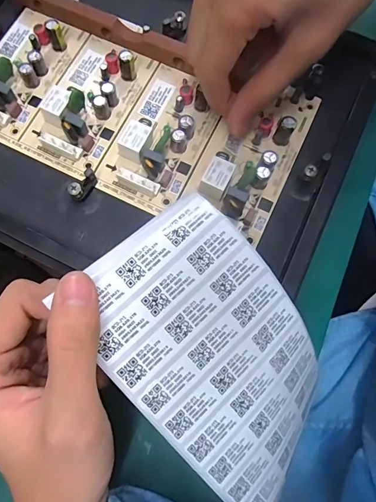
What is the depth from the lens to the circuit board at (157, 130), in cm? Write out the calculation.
Edges: (192, 77), (121, 200)
True size across the line of sight ≈ 9.0 cm
Apparent size = √((192 − 121)² + (200 − 77)²) = 142 px
Focal length ≈ 360 px
Depth = focal length × true size / apparent size = 360 × 9.0 / 142 = 22.8 cm
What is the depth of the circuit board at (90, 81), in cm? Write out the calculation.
Edges: (121, 47), (48, 165)
True size across the line of sight ≈ 9.2 cm
Apparent size = √((121 − 48)² + (165 − 47)²) = 139 px
Depth = focal length × true size / apparent size = 360 × 9.2 / 139 = 23.8 cm
